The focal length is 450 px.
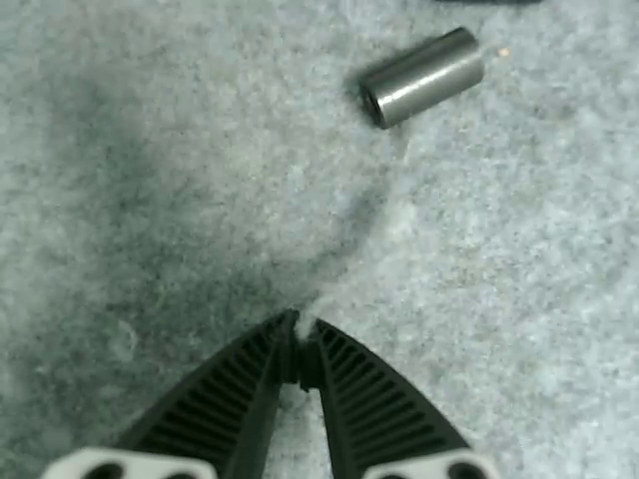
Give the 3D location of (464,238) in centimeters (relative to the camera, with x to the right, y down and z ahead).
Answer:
(4.0, -0.1, 13.4)

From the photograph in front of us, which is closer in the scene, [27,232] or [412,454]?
[412,454]

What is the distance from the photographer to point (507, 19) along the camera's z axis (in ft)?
0.47

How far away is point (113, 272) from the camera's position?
137 millimetres

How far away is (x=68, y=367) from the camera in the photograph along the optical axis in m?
0.13

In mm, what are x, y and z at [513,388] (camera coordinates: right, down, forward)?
(51, 42, 128)

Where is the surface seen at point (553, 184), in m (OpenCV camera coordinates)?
(0.066, -0.017, 0.135)

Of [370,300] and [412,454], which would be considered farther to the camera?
[370,300]

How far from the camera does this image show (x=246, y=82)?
145 millimetres

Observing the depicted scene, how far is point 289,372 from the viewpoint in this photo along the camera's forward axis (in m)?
0.11

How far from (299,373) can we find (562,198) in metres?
0.09

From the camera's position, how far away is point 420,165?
138mm

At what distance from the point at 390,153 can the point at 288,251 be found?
4.4 cm

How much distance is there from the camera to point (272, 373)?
0.11m

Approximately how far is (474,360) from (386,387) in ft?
0.14

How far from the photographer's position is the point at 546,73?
141 millimetres

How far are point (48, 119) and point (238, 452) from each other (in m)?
0.13

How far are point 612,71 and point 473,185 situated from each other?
5.7 centimetres

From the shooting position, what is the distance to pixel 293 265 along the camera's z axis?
0.14m

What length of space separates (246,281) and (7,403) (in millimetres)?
79
